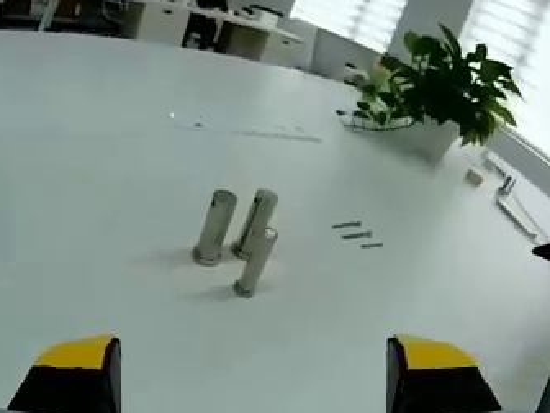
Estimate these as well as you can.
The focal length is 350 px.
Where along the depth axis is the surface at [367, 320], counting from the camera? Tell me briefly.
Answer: About 30.0 cm.
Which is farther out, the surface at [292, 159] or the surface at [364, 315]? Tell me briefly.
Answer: The surface at [292, 159], I'd say.
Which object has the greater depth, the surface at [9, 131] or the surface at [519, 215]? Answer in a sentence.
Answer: The surface at [519, 215] is the farther one.
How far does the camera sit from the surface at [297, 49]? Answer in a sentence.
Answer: I'd say 308.4 cm.
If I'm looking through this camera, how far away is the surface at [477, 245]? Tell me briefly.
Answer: Maybe 54.0 cm.
